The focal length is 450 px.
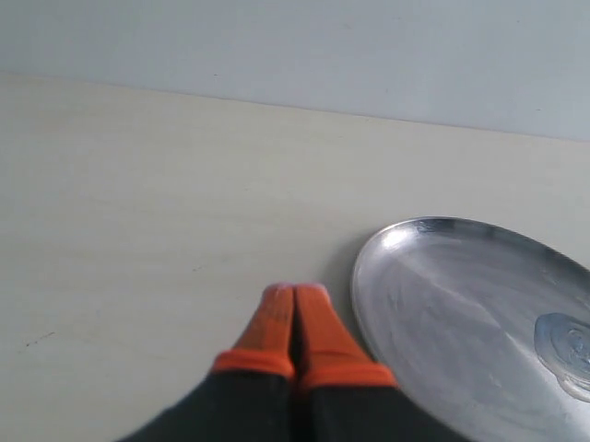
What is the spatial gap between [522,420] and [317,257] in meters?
0.191

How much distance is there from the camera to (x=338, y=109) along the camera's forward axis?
2.248 feet

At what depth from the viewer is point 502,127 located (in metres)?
0.723

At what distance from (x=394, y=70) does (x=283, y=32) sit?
16.8 cm

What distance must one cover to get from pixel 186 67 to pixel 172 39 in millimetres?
41

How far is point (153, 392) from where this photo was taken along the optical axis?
0.920 feet

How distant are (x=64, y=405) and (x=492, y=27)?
2.140 ft

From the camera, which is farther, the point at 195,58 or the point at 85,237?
the point at 195,58

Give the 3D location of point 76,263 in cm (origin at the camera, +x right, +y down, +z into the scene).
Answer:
(-16.9, 4.9, 35.6)

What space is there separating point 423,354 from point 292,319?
27.0cm

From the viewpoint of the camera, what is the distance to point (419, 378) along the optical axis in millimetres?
316

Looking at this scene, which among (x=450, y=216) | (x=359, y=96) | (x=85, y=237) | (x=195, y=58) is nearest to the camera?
(x=85, y=237)

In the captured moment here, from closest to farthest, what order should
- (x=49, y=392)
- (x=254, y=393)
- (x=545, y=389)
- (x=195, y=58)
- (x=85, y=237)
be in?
(x=254, y=393) → (x=49, y=392) → (x=545, y=389) → (x=85, y=237) → (x=195, y=58)

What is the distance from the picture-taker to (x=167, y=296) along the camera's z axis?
34.4cm

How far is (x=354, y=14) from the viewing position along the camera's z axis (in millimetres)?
608

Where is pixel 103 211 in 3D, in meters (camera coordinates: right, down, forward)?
(-0.172, 0.010, 0.413)

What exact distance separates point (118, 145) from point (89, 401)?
30.8 cm

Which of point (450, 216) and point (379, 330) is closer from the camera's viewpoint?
point (379, 330)

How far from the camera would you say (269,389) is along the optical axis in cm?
7.1

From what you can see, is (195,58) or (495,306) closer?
(495,306)

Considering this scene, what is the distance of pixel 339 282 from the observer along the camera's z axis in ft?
1.261

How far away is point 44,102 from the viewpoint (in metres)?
0.564

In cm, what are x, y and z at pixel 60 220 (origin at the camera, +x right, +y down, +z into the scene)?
(-20.1, 1.7, 39.5)
